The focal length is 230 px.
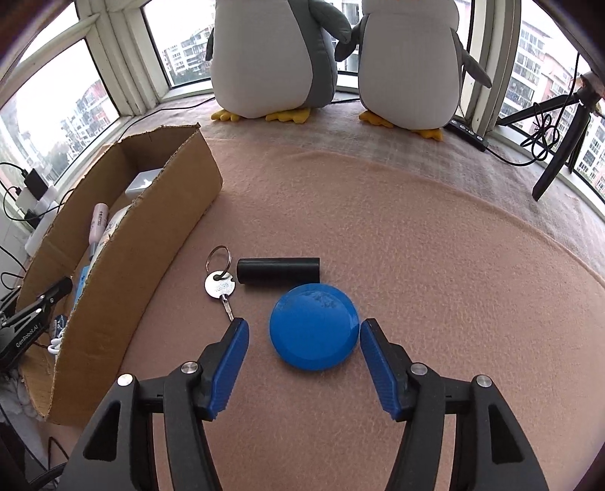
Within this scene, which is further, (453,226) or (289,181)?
(289,181)

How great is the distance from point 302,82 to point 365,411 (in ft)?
1.025

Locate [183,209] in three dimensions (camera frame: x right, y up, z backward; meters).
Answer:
(-0.090, 0.040, -0.156)

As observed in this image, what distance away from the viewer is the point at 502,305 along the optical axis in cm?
12.3

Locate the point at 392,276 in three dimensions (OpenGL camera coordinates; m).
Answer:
(0.058, -0.009, -0.145)

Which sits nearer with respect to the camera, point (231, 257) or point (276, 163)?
point (231, 257)

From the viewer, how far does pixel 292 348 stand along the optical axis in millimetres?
116

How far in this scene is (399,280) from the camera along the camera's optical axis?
5.64 inches

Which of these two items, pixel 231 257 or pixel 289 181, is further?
pixel 289 181

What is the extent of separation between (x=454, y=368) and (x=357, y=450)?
0.248ft

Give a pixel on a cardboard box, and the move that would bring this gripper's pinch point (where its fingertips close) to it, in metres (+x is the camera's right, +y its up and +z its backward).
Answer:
[151, 241], offset (-0.105, 0.051, -0.004)

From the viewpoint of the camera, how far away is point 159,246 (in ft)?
0.468

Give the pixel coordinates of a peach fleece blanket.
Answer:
[415,245]

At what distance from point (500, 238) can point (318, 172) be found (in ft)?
0.577

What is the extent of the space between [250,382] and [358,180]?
0.570 ft

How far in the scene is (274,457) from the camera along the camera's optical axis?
9.8 centimetres

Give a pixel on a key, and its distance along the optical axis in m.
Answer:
(221, 288), 0.149 m

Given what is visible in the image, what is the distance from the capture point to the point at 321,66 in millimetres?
200

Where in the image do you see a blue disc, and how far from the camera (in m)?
[314, 327], 0.119 m

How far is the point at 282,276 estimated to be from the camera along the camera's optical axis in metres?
0.142

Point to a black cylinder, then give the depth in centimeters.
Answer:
(278,270), 14.1 centimeters

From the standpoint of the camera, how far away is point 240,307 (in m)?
0.145
